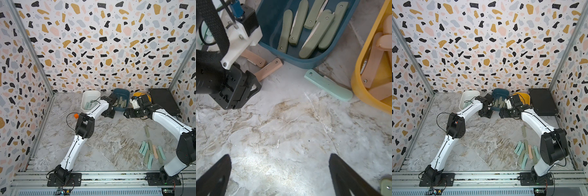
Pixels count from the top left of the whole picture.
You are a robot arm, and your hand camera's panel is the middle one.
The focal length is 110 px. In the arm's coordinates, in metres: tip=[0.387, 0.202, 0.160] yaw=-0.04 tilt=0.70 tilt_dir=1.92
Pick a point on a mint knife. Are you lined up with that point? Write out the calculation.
Mint knife: at (328, 85)
Where the gripper would land if lowered straight down: (302, 135)
Error right in the image ≈ 0.054 m
Error up in the image ≈ 0.092 m
Image right, in the arm's axes = (cos(yaw), sin(yaw)) = (cos(-0.04), sin(-0.04)) = (0.999, -0.040)
Image up, in the arm's axes = (-sin(yaw), cos(yaw)) = (0.040, 0.999)
Move = error right × image right + error up × image up = 0.054 × (0.999, -0.040) + 0.092 × (0.040, 0.999) = (0.058, 0.090) m
Goal = tip + move = (0.387, 0.202) + (0.058, 0.090) = (0.445, 0.292) m
Length of the move = √(0.058² + 0.090²) = 0.107 m
Lined up (within 0.02 m)? 0.107 ≥ 0.02, so no
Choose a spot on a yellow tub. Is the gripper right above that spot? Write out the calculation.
Yellow tub: at (357, 82)
Where the gripper would land if lowered straight down: (302, 135)
Error right in the image ≈ 0.087 m
Error up in the image ≈ 0.079 m
Image right, in the arm's axes = (cos(yaw), sin(yaw)) = (cos(-0.04), sin(-0.04)) = (0.999, -0.040)
Image up, in the arm's axes = (-sin(yaw), cos(yaw)) = (0.040, 0.999)
Move = error right × image right + error up × image up = 0.087 × (0.999, -0.040) + 0.079 × (0.040, 0.999) = (0.090, 0.075) m
Goal = tip + move = (0.387, 0.202) + (0.090, 0.075) = (0.477, 0.277) m
Length of the move = √(0.090² + 0.075²) = 0.117 m
Lined up (within 0.02 m)? 0.117 ≥ 0.02, so no
